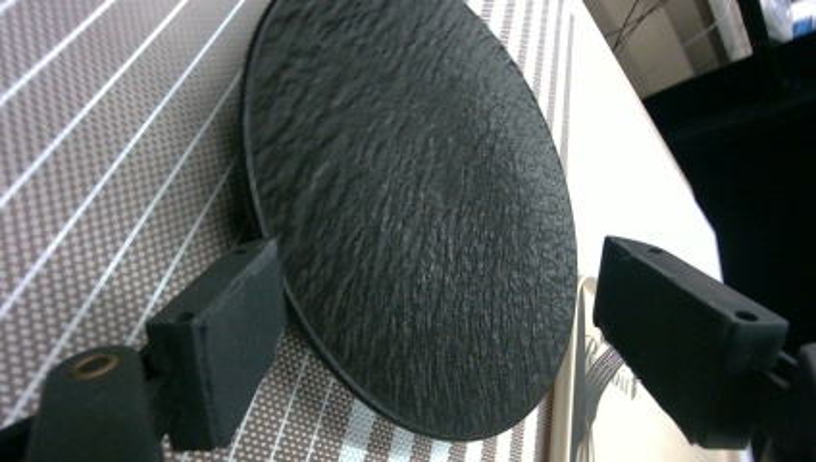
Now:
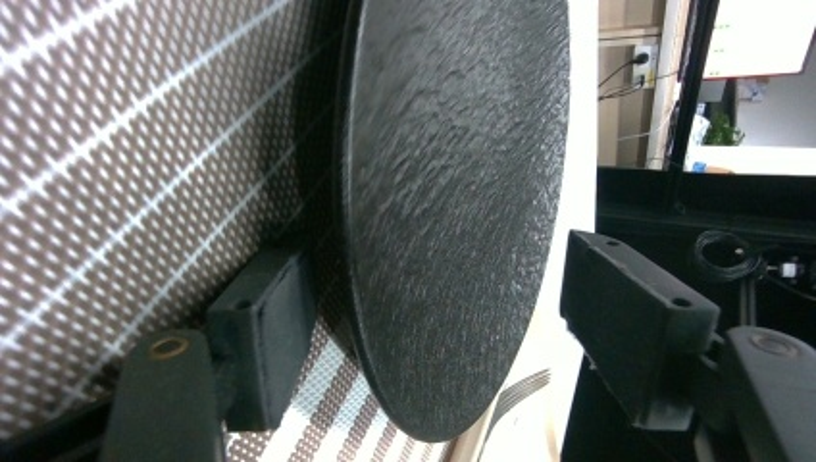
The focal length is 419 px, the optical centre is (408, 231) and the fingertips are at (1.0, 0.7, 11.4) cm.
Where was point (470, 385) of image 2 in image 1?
[517, 379]
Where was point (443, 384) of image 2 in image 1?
[479, 387]
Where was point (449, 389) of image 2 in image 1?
[489, 390]
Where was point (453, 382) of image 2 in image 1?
[492, 382]
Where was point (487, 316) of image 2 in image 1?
[521, 312]
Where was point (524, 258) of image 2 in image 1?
[546, 244]
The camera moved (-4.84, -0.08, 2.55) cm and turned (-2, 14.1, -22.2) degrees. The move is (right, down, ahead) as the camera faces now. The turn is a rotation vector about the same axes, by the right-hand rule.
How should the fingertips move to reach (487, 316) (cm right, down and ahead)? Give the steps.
Match in image 1: (521, 312)
Lens distortion: small
Without the rotation = (521, 312) rotated by (2, -14.1, 22.2) degrees = (383, 311)
Shift in x = 383 - 487 = -104 px
Pixels from centre = 383 - 408 = -25 px
Depth = (focal length * move right - pixels from centre * move ahead) / shift = (419 * (-4.84) - (-25) * 2.55) / (-104) = (-2027.96 - (-63.75)) / (-104) = -1964.21 / (-104) = 18.9 cm
Right of the camera = (x - centre x) * depth / focal length = (487 - 408) * 18.9 / 419 = 3.6 cm
Down from the camera = (y - centre y) * depth / focal length = (316 - 231) * 18.9 / 419 = 3.8 cm
Offset = (right, down, depth) - fingertips = (3.6, 3.8, 18.9) - (1.0, 0.7, 11.4) = (2.6, 3.1, 7.5) cm
Is that point where the fingertips would close? no
